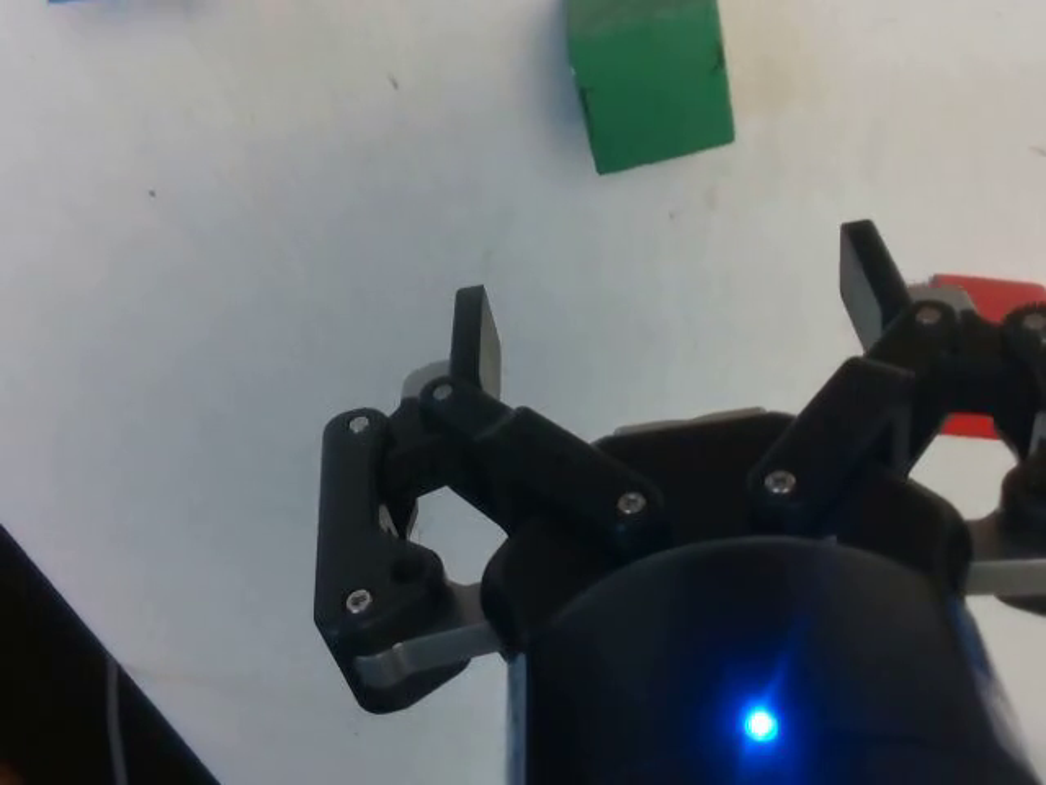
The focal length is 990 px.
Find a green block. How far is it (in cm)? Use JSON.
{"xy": [648, 61], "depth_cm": 32.2}
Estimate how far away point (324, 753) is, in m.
0.70
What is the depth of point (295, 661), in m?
0.62
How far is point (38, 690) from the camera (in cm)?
66.9
